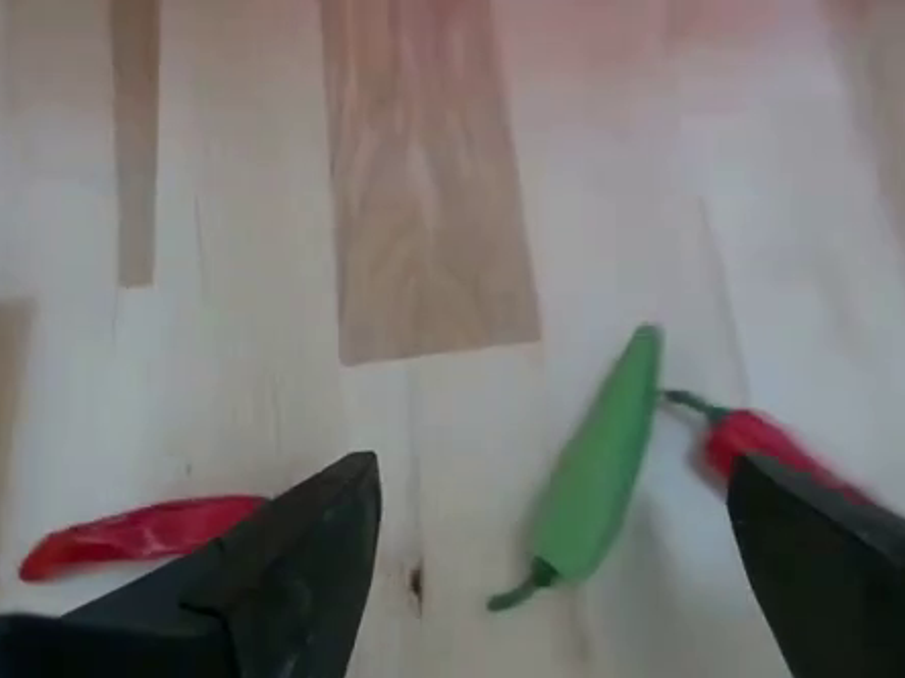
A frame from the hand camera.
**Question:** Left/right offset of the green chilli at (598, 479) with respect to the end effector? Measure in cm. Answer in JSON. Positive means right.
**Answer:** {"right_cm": 1.0}

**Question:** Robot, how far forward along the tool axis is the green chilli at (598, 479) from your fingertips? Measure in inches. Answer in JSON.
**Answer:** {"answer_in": 0.8}

